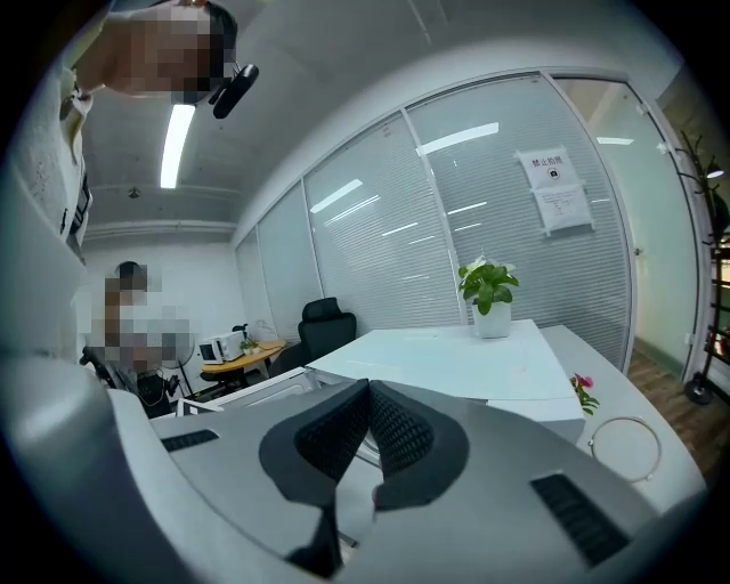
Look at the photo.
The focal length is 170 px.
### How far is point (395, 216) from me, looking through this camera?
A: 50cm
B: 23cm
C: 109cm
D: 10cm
C

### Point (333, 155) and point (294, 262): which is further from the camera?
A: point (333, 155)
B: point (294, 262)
B

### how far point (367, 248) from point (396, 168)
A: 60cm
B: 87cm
A

